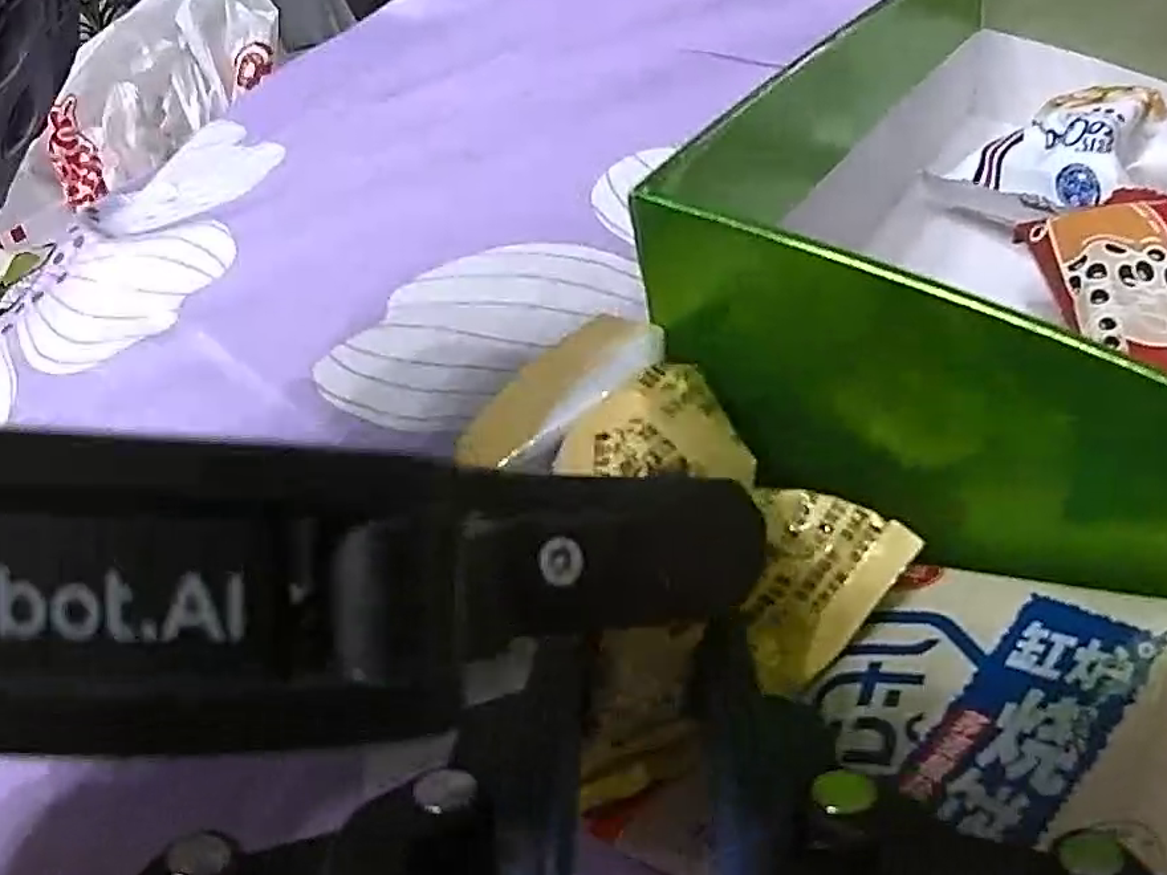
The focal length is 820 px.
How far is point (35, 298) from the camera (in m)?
0.25
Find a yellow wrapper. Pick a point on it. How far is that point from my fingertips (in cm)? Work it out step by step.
Where the fingertips would meet: pixel (656, 655), depth ≈ 12.9 cm
Yellow wrapper: pixel (840, 556), depth ≈ 12.3 cm
Forward = object depth − fingertip depth = 12.3 − 12.9 = -0.6 cm
Right of the fingertips ≈ 2.9 cm
Down from the fingertips ≈ -1.7 cm
Total distance = √(forward² + right² + down²) = √((-0.6)² + 2.9² + (-1.7)²) = 3.4 cm
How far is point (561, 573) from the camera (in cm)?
8.7
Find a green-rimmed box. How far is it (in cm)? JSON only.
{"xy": [935, 387], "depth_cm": 11.3}
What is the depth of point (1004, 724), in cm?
10.1
